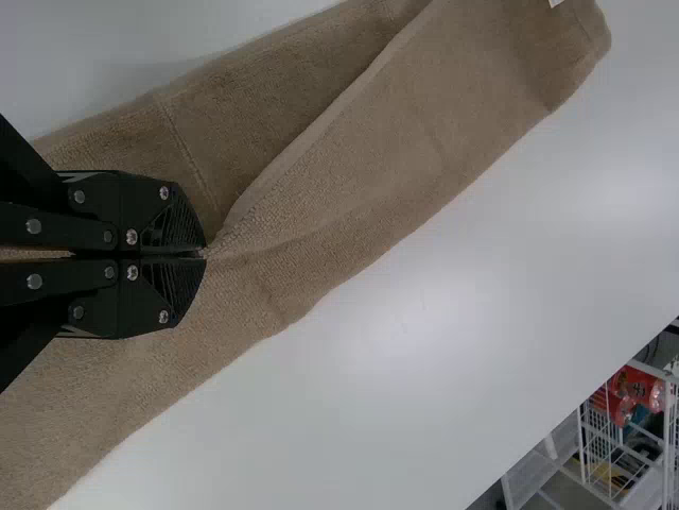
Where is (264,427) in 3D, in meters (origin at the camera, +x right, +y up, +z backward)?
(-0.065, -0.143, -0.338)

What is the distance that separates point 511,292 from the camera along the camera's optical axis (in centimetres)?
46.5

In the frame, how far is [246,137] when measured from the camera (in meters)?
0.284

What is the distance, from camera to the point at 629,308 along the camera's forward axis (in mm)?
607

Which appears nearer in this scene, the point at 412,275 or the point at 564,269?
the point at 412,275

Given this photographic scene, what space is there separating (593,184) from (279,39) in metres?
0.413

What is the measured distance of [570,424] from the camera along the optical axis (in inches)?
77.79

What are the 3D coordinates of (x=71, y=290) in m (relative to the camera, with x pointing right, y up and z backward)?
(-0.085, -0.012, -0.129)

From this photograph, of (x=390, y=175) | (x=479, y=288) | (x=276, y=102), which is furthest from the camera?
(x=479, y=288)

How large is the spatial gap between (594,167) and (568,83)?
122 millimetres

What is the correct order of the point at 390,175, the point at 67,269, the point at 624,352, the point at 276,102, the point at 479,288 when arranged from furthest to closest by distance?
the point at 624,352
the point at 479,288
the point at 390,175
the point at 276,102
the point at 67,269

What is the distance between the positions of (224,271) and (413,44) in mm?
232

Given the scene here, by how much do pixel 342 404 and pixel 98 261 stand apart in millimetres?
284

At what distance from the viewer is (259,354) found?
1.062 feet

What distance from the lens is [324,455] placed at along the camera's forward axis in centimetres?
37.4

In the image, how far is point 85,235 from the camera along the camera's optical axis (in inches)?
5.13

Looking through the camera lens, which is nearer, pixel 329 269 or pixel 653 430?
pixel 329 269

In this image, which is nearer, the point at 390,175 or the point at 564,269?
the point at 390,175

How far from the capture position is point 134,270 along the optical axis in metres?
0.148

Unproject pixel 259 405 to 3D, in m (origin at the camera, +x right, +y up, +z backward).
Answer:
(-0.068, -0.122, -0.332)

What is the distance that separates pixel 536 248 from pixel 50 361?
458 millimetres

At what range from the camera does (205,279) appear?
0.282 meters

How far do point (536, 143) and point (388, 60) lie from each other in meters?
0.203
